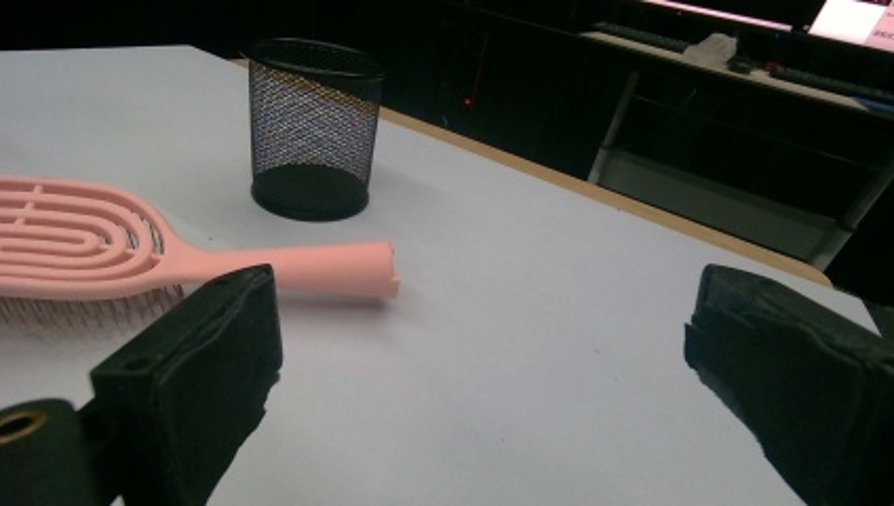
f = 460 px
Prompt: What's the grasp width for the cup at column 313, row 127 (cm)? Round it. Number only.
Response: 8

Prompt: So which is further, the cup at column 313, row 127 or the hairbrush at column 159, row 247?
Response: cup

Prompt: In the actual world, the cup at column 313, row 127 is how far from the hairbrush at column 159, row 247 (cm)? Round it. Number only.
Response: 11

